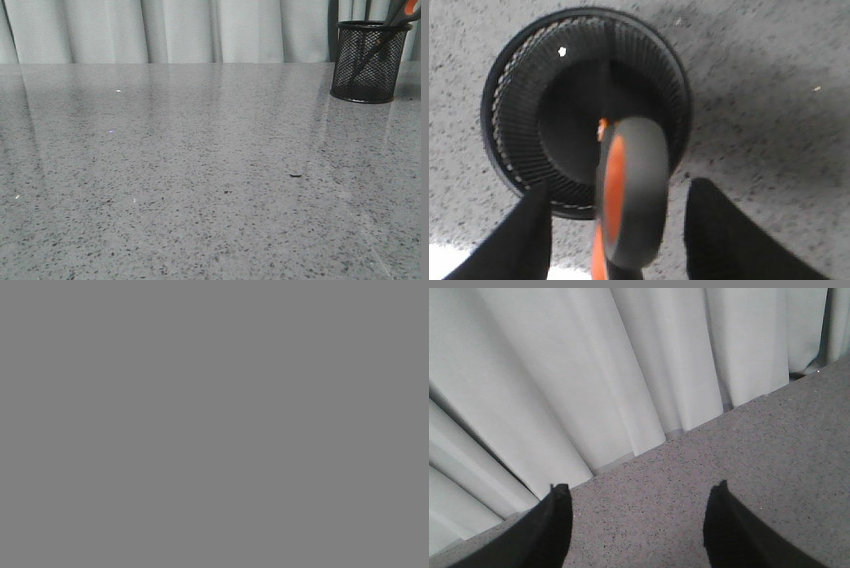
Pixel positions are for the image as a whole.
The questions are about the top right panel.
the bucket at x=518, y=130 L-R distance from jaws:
Left: 5 centimeters.
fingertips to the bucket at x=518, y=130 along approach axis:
12 centimeters.
